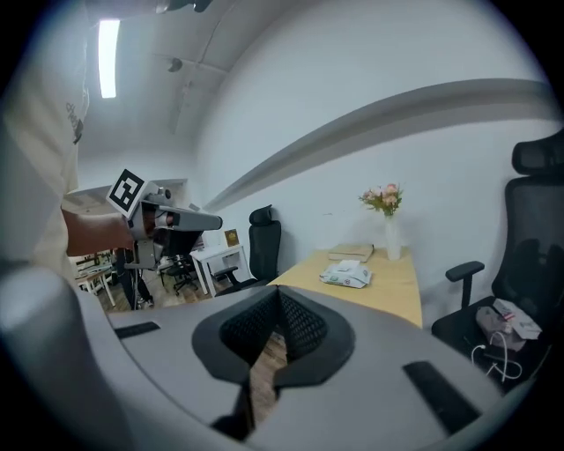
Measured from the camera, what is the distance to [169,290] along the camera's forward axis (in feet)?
7.30

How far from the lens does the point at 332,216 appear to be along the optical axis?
0.87 metres

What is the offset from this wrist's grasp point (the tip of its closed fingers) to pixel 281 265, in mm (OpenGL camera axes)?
(1, -378, -1211)

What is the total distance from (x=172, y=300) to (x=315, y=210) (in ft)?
9.30

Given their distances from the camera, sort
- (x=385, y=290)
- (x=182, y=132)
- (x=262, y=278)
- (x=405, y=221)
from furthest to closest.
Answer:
(x=182, y=132) > (x=262, y=278) > (x=405, y=221) > (x=385, y=290)

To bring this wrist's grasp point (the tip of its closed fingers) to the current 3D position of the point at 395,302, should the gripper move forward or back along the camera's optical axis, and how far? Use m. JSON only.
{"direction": "forward", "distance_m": 0.180}

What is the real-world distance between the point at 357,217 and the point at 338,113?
0.60m

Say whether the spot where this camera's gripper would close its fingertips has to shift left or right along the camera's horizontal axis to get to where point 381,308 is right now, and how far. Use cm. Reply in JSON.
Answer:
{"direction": "right", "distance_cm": 28.9}

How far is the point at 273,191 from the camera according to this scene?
3.938 ft

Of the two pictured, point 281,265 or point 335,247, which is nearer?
point 335,247

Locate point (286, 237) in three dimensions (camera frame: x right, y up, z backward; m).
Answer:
(0.042, -0.128, -1.196)

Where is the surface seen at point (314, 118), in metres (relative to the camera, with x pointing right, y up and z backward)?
(0.187, 0.613, -0.650)

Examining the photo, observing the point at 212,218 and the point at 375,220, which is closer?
the point at 212,218

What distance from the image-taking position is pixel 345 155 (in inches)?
28.74

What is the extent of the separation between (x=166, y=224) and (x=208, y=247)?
7.254ft

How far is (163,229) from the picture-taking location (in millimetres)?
177

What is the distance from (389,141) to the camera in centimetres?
54.2

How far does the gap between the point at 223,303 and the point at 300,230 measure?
3.343ft

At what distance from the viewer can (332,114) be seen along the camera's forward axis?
0.58 metres

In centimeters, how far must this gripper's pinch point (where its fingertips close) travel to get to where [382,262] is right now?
64.9

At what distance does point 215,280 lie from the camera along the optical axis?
2.54m

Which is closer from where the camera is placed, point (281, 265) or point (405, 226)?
point (405, 226)

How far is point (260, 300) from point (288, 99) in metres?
1.12

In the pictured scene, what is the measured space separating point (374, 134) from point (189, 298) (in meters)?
3.09

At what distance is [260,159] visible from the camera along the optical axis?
1.01 metres

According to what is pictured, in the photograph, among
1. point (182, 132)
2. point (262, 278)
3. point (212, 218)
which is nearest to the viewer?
point (212, 218)

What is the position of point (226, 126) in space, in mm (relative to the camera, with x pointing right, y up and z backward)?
(-647, 1137, -1295)
